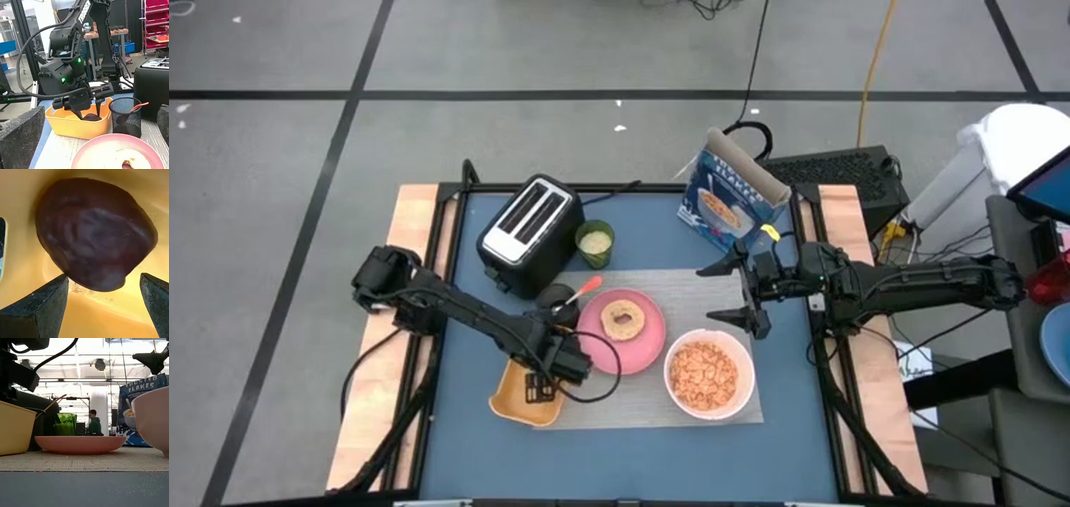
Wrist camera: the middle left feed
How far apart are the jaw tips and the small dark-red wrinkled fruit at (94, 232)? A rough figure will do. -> 4 centimetres
